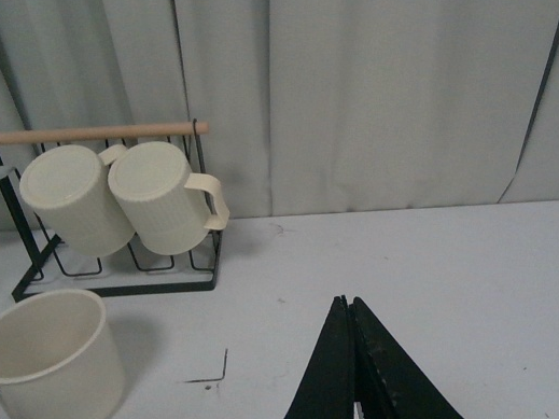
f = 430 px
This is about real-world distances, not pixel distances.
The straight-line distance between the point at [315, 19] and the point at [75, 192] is 11 inches.
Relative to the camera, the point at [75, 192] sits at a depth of 15 inches.
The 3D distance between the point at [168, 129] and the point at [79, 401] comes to 10 inches.
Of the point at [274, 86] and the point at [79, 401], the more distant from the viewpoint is the point at [274, 86].
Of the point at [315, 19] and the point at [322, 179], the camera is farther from the point at [322, 179].
